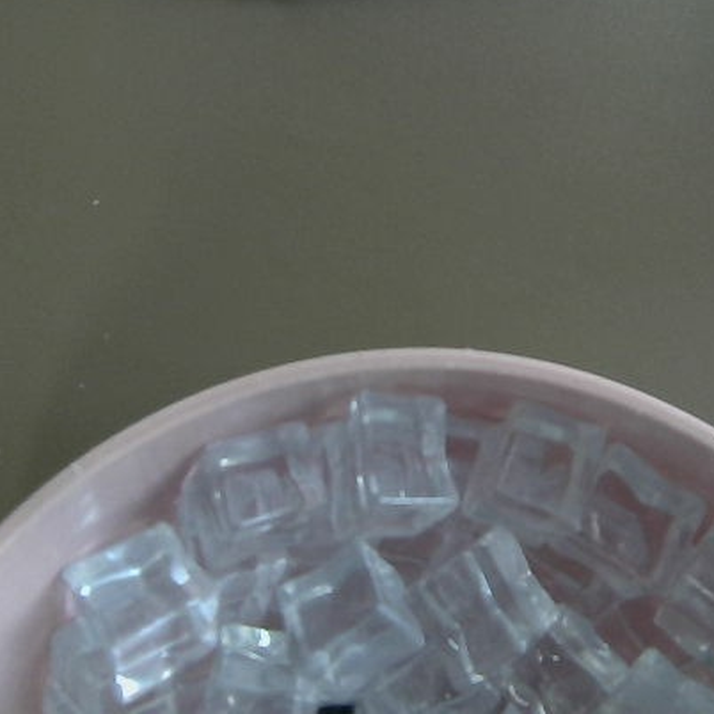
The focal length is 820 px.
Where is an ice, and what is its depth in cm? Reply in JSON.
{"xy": [349, 620], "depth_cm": 18.1}
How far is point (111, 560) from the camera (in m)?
0.16
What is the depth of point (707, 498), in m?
0.17
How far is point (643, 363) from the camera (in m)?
0.24
